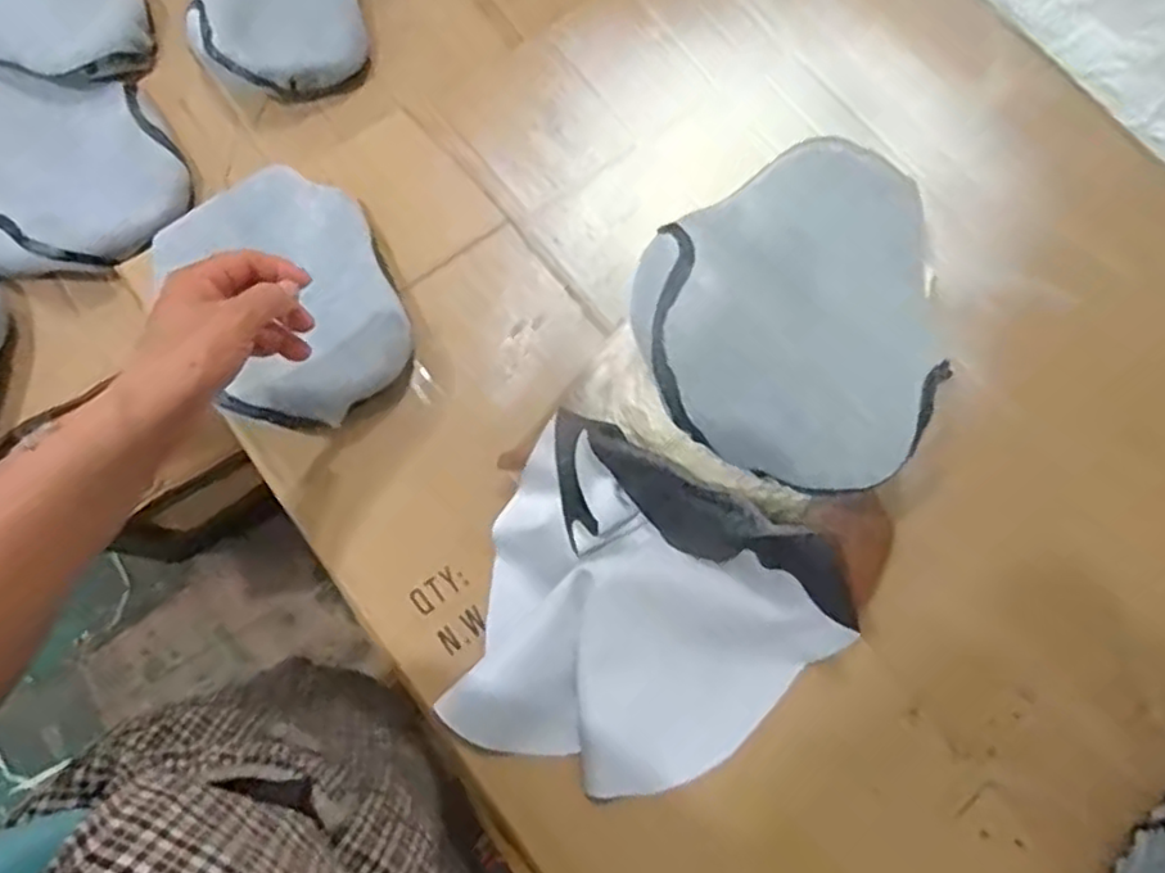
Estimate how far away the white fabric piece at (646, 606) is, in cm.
53.1
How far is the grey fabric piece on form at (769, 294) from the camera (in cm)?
52.8
